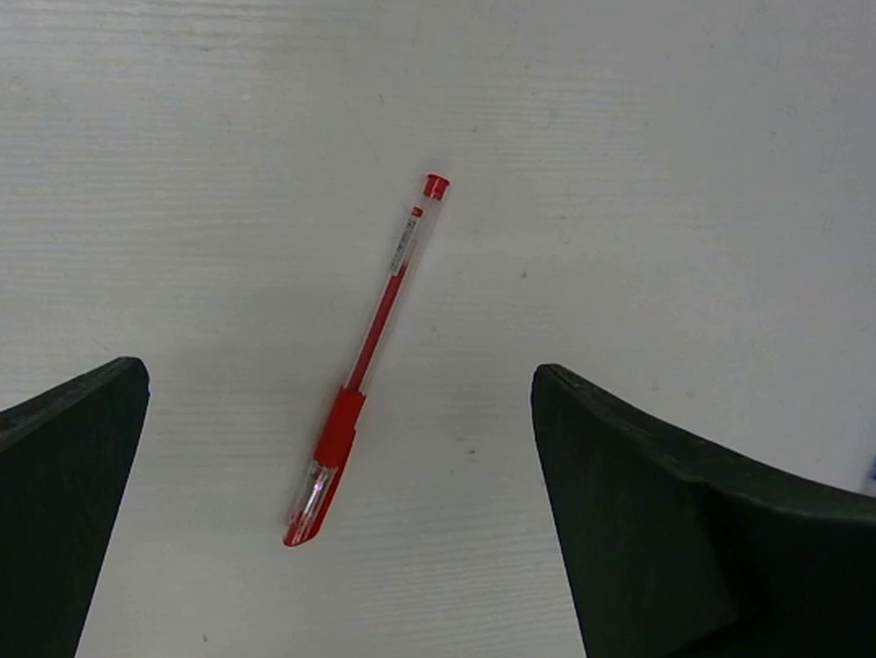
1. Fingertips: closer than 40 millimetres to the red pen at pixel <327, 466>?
no
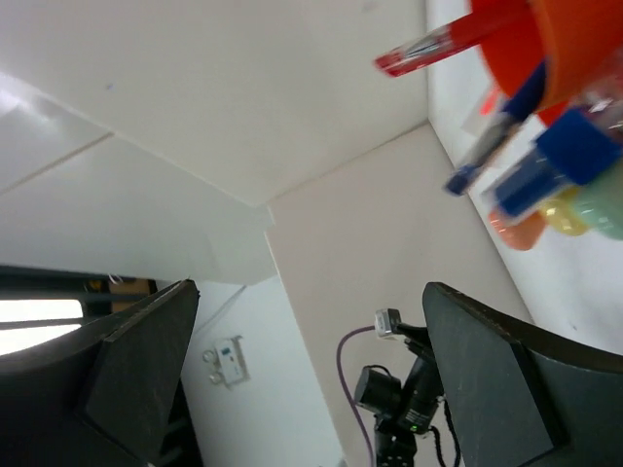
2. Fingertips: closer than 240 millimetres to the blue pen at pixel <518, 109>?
yes
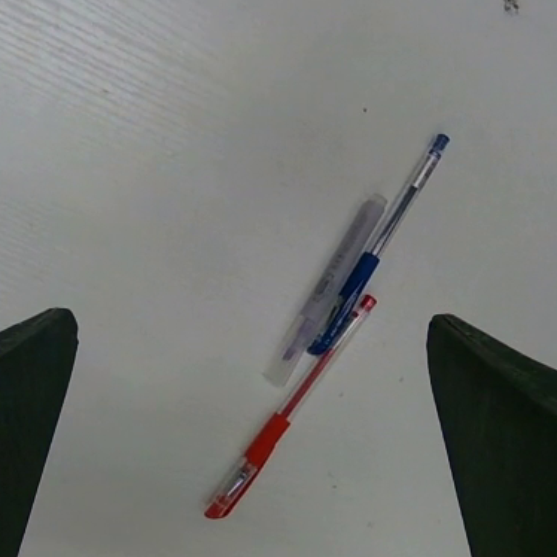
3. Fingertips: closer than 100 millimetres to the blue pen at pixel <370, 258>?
no
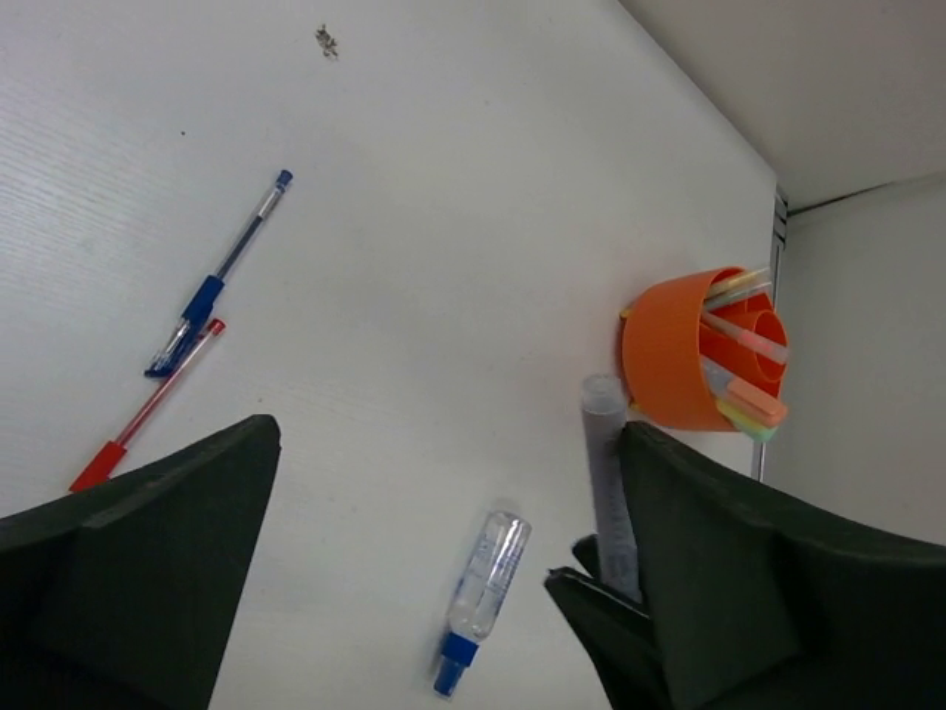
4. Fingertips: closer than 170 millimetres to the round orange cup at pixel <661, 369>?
no
